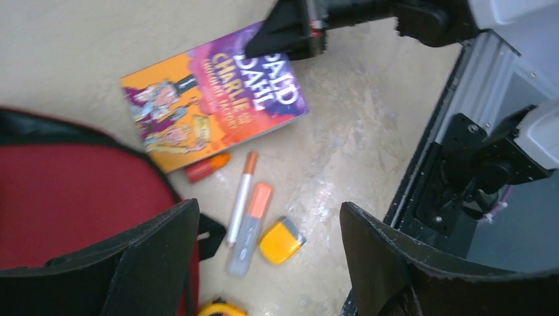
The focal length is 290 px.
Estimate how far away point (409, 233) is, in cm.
42.1
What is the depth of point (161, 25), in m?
0.377
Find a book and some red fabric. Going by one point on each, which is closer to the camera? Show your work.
Book: pixel (210, 98), depth ≈ 31.7 cm
Red fabric: pixel (66, 181), depth ≈ 26.6 cm
Comparison: 26.6 < 31.7
Answer: red fabric
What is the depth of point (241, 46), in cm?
33.3
